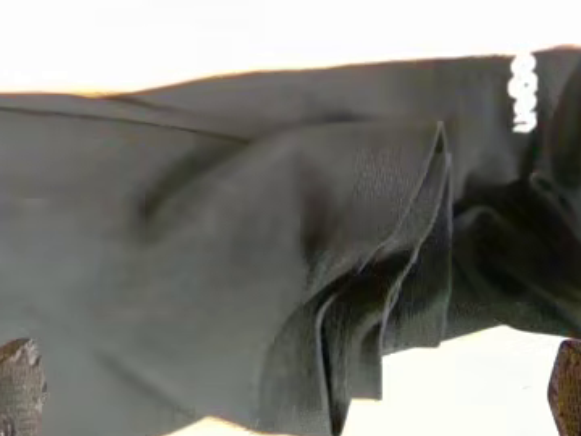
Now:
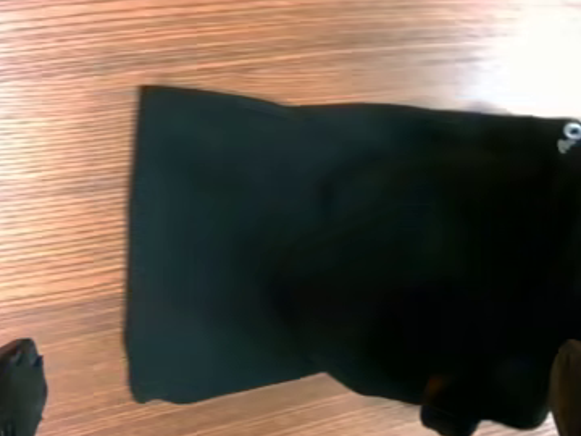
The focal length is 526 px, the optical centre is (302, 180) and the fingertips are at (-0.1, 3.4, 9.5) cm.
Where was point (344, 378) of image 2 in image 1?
[241, 416]
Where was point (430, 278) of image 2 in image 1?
[324, 282]
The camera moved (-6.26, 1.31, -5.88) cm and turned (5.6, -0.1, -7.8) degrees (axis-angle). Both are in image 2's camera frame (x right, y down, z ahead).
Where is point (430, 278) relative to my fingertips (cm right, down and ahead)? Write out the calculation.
In image 1: (324, 282)
Lens distortion: small
Corrected for the turn = (324, 282) rotated by (-5.6, 0.1, 7.8) degrees = (308, 339)
Disparity in x = 308 - 430 = -122 px
Pixels from centre = 308 - 302 = 6 px
Depth = (focal length * move right - pixels from centre * move ahead) / disparity = (526 * (-6.26) - 6 * (-5.88)) / (-122) = (-3292.76 - (-35.28)) / (-122) = -3257.48 / (-122) = 26.7 cm
Right of the camera = (x - centre x) * depth / focal length = (430 - 302) * 26.7 / 526 = 6.5 cm
Down from the camera = (y - centre y) * depth / focal length = (278 - 180) * 26.7 / 526 = 5.0 cm
Offset = (right, down, depth) - fingertips = (6.5, 5.0, 26.7) - (-0.1, 3.4, 9.5) = (6.6, 1.6, 17.2) cm
Would the fingertips close on that exact spot? no
